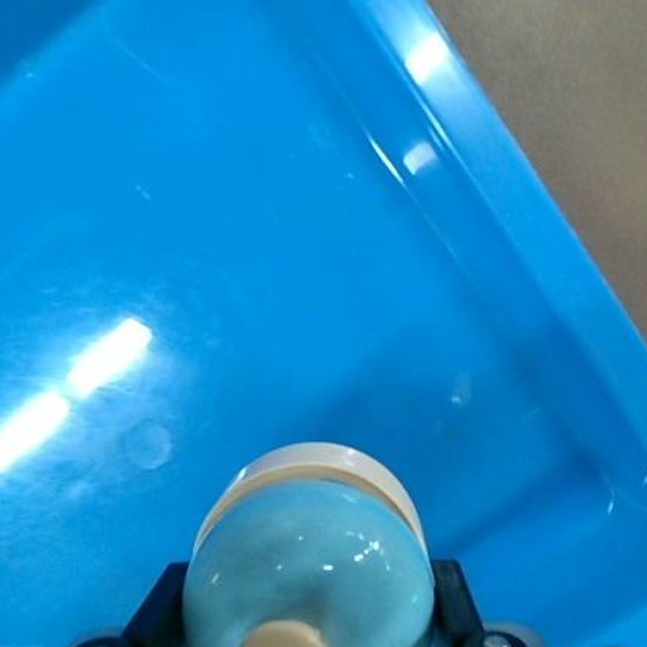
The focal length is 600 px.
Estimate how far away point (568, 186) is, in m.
0.17
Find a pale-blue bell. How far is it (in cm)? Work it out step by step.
Location: (310, 591)
Edges: (184, 588), (433, 588)
Apparent span = 433 - 184 = 249 px
True span ~ 5.4 cm
Distance from the camera = focal length * true span / apparent span = 600 * 5.4 / 249 = 13.0 cm
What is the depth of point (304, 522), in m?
0.12
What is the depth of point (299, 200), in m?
0.18
